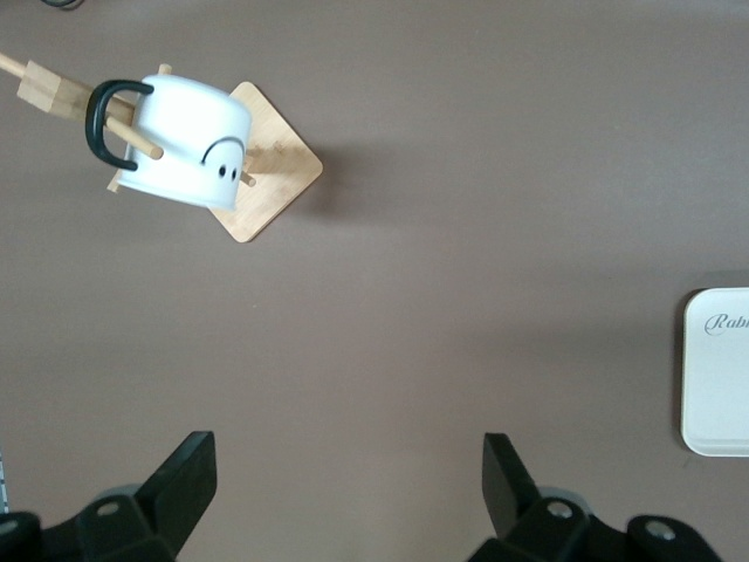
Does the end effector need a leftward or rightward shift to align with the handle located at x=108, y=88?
Left
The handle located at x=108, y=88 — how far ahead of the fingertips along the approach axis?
5.7 inches
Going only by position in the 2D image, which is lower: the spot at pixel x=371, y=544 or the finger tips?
The spot at pixel x=371, y=544
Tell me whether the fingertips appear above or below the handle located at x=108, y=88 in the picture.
Below
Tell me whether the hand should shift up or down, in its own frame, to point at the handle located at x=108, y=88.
Up
